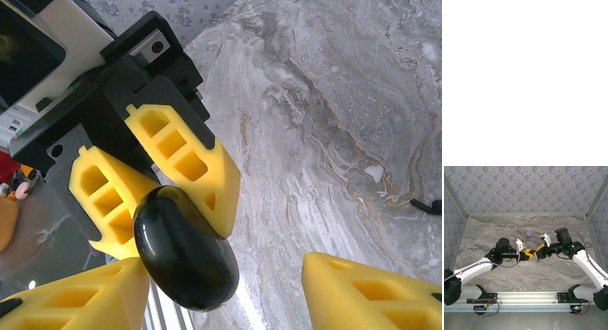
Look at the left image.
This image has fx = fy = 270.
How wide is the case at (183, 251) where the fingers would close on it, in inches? 1.0 inches
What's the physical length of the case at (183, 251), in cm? 4.5 centimeters
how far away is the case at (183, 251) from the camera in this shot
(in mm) 85 millimeters
